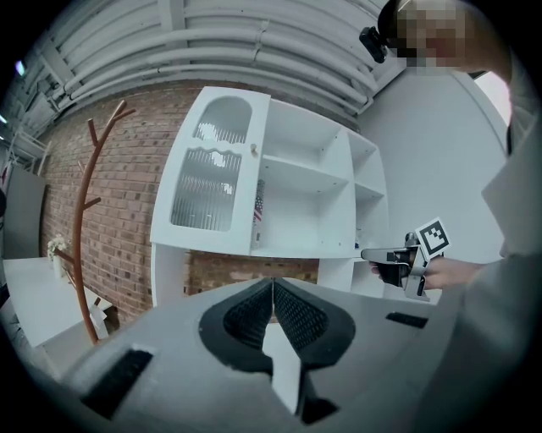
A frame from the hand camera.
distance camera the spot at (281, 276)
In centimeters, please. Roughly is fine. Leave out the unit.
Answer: 68
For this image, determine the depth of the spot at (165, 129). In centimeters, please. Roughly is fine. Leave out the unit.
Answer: 60
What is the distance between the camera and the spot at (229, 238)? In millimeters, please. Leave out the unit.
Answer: 337
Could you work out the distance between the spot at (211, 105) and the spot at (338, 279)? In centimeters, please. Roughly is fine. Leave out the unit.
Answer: 89
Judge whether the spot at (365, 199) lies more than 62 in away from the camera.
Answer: Nope
